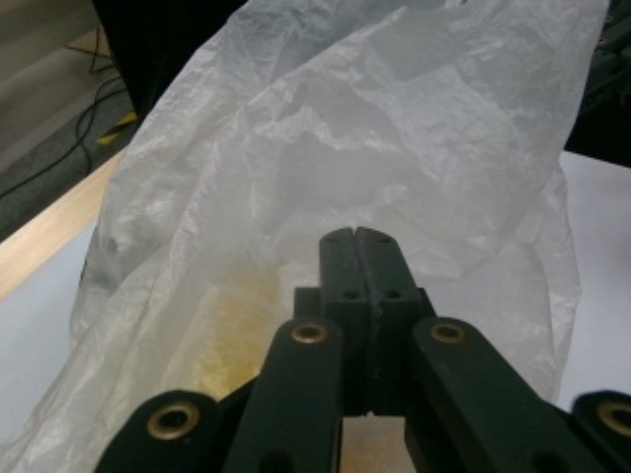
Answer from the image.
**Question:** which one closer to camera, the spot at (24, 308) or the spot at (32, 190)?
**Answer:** the spot at (24, 308)

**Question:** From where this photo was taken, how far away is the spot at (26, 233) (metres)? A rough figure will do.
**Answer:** 0.4 m

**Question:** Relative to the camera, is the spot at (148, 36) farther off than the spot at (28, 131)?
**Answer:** no

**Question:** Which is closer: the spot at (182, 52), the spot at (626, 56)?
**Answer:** the spot at (626, 56)

